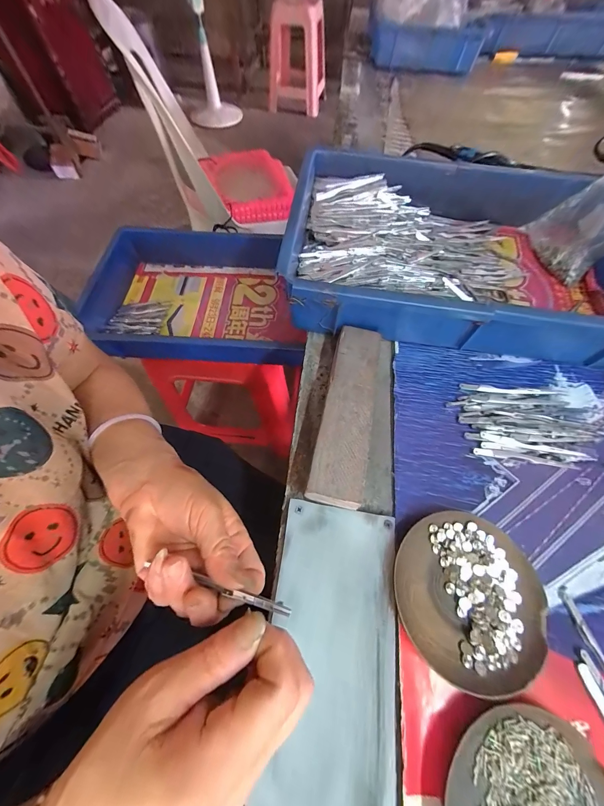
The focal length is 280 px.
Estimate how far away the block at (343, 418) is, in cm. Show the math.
Opposite edges: (369, 330), (331, 505)
Real size: about 18.0 cm
Size in the image = sqrt((369 - 331)^2 + (505 - 330)^2) = 179 px
Distance from the camera = focal length * real size / size in the image = 280 * 18.0 / 179 = 28.2 cm
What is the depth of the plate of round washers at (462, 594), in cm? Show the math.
Opposite edges: (470, 514), (471, 695)
Real size: about 14.5 cm
Size in the image = sqrt((471 - 470)^2 + (695 - 514)^2) = 181 px
Distance from the camera = focal length * real size / size in the image = 280 * 14.5 / 181 = 22.4 cm
